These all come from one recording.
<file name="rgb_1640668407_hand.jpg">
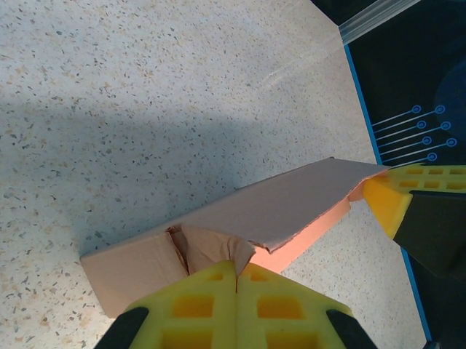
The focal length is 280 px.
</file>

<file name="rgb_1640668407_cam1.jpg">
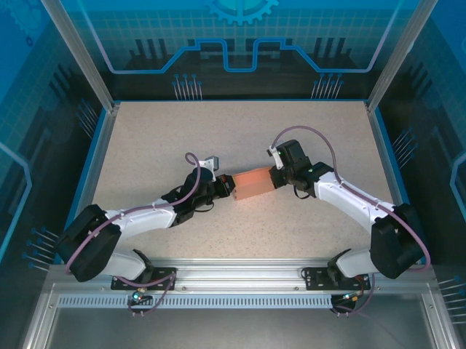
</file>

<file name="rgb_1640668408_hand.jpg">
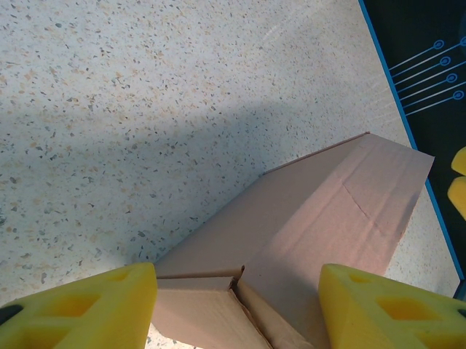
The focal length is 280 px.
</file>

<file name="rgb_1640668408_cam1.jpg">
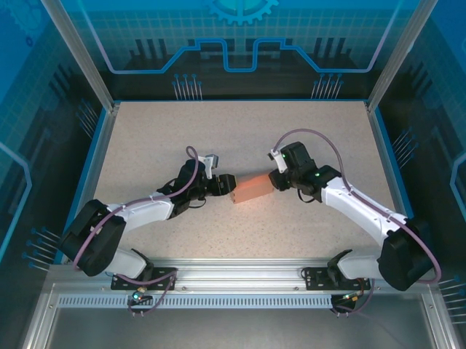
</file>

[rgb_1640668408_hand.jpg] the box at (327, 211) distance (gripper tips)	2.2 inches
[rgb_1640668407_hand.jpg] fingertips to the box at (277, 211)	right by 0.6 inches / up by 0.4 inches / forward by 1.0 inches
